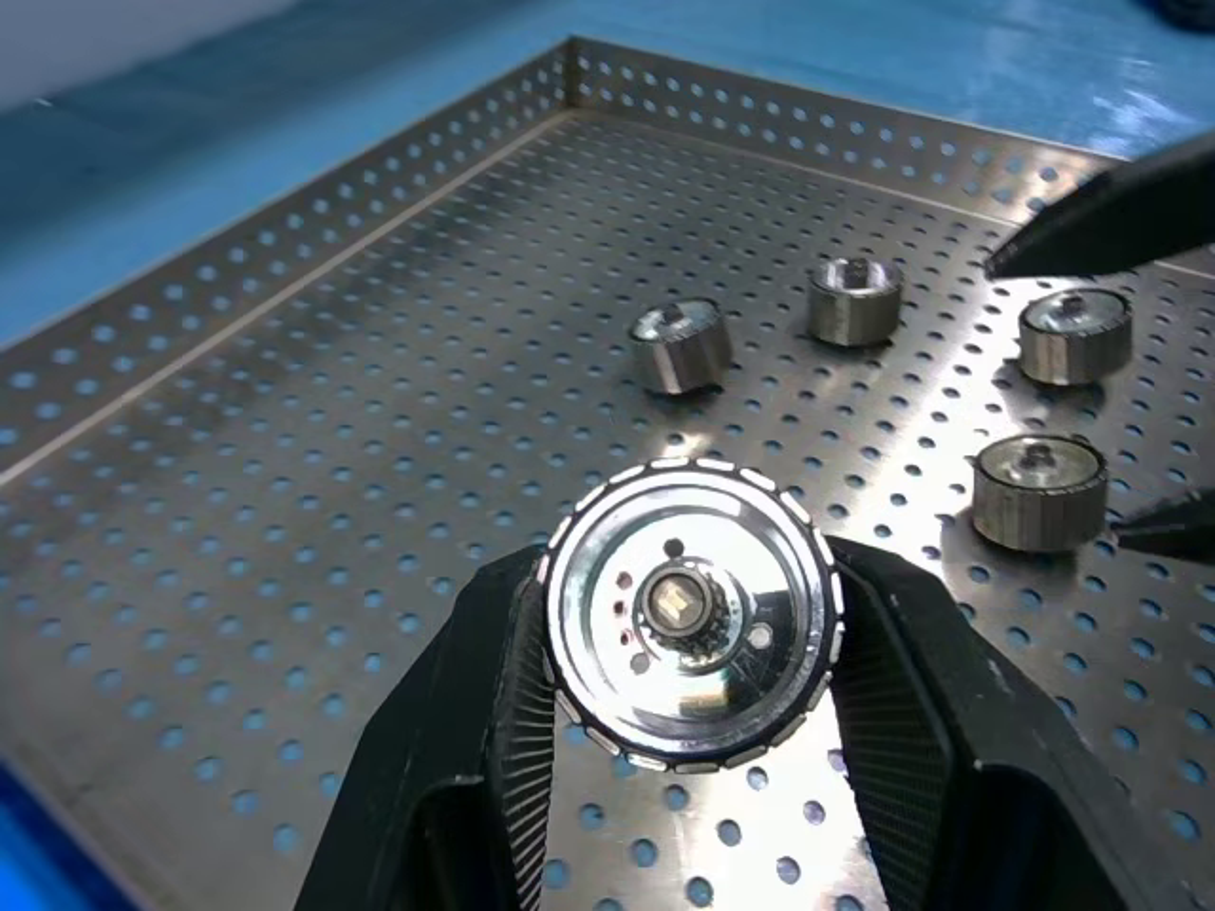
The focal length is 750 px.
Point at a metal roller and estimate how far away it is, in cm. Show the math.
Location: (1039, 484)
Endpoints: (1037, 552), (1042, 436)
Size in pixels = √((1042 - 1037)² + (552 - 436)²) = 116 px
True size ≈ 3.7 cm
Depth = focal length · true size / size in pixels = 750 · 3.7 / 116 = 23.9 cm
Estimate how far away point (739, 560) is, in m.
0.095
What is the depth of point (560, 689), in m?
0.094
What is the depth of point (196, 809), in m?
0.192
